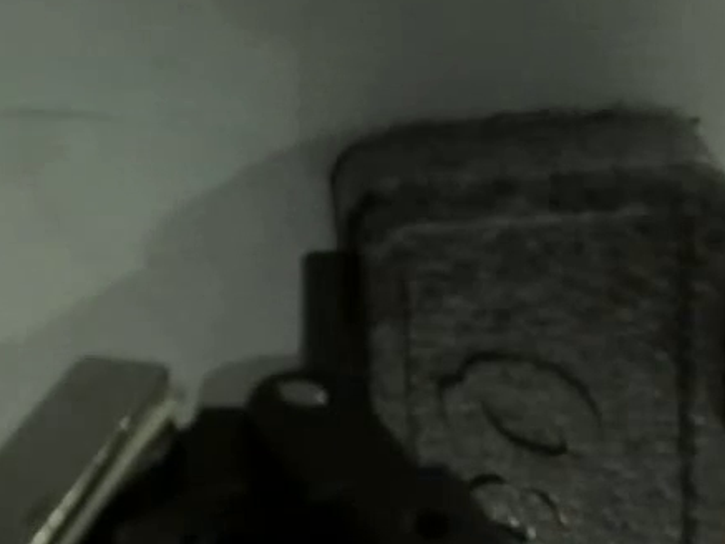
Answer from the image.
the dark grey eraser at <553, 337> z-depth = 6.1 inches.
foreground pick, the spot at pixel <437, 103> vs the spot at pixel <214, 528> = The spot at pixel <214, 528>.
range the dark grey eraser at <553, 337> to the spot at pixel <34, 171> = 3.6 inches.
